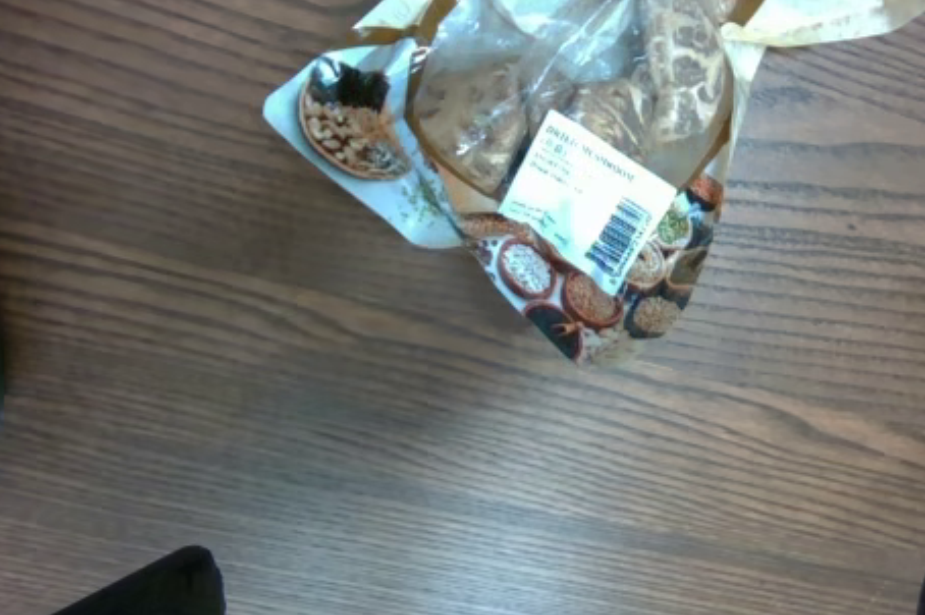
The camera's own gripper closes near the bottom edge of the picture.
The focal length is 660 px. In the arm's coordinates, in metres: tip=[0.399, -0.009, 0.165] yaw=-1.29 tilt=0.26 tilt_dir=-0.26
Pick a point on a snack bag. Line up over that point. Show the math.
Snack bag: pixel (520, 113)
Spot straight below the gripper: (500, 334)
Gap right in the image ≈ 0.005 m
Gap up in the image ≈ 0.078 m
Image right, in the arm's axes = (cos(yaw), sin(yaw)) = (cos(-1.29), sin(-1.29)) = (0.277, -0.961)
Image up, in the arm's axes = (-sin(yaw), cos(yaw)) = (0.961, 0.277)
Move = gap right × image right + gap up × image up = 0.005 × (0.277, -0.961) + 0.078 × (0.961, 0.277) = (0.076, 0.017) m
New position = tip + move = (0.399, -0.009) + (0.076, 0.017) = (0.475, 0.008) m
Length of the move = √(0.076² + 0.017²) = 0.078 m
Lined up already (within 0.02 m)? 0.078 ≥ 0.02, so no
